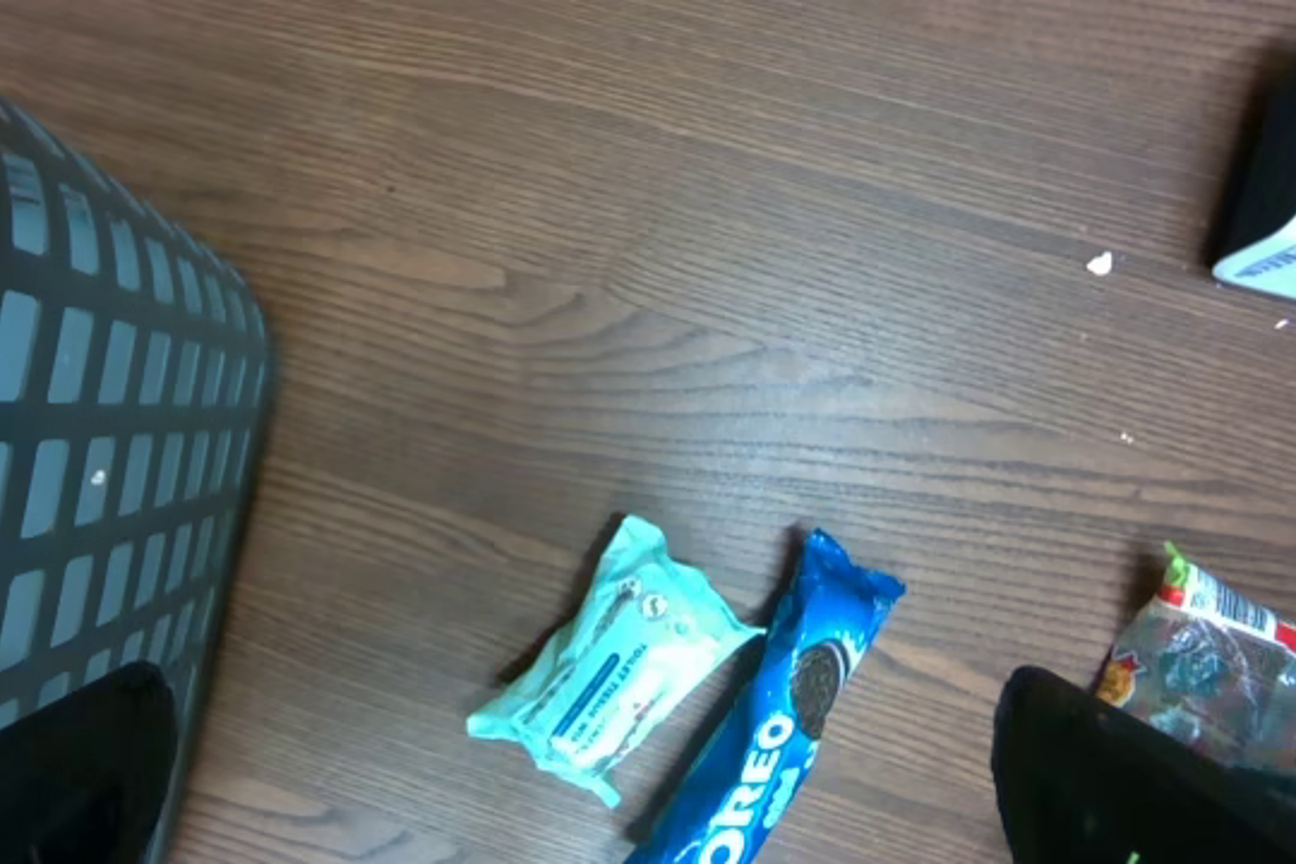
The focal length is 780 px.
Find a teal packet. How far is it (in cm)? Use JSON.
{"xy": [654, 632], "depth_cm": 35.7}
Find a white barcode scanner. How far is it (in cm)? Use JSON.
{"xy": [1278, 253], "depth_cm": 33.0}
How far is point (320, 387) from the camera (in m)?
0.40
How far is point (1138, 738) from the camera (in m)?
0.07
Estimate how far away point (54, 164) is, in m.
0.20
